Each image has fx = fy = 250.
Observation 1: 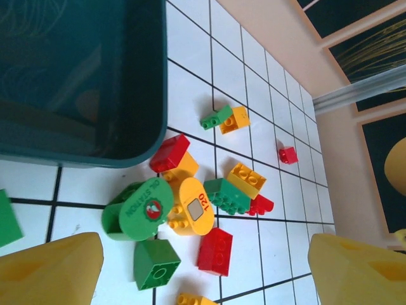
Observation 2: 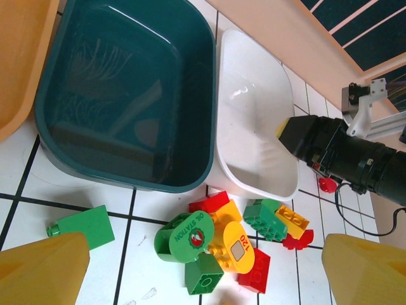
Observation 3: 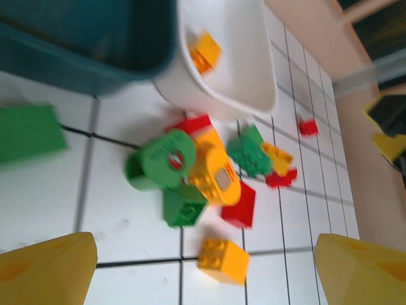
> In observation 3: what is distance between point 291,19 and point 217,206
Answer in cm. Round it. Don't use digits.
Fifty-one centimetres.
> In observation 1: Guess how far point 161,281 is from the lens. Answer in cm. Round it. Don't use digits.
Twenty-three centimetres.
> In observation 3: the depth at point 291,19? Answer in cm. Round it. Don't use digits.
Fifty-eight centimetres.
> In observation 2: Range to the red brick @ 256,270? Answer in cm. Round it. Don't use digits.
Thirty-two centimetres.
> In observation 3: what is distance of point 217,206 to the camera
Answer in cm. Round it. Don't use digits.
Twenty-nine centimetres.
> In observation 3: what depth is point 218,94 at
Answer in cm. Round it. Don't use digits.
Twenty-three centimetres.
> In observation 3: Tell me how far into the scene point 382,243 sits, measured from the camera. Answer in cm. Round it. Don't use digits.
Sixty-three centimetres.
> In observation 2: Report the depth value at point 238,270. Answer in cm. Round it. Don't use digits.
Twenty-nine centimetres.
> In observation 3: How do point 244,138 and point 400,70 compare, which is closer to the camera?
Point 244,138.
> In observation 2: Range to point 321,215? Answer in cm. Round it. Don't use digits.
Fifty centimetres.
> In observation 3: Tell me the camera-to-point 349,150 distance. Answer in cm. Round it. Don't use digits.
Seventy-four centimetres.
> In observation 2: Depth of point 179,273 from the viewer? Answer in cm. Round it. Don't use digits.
Twenty-eight centimetres.
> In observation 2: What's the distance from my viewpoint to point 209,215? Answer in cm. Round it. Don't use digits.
Twenty-eight centimetres.
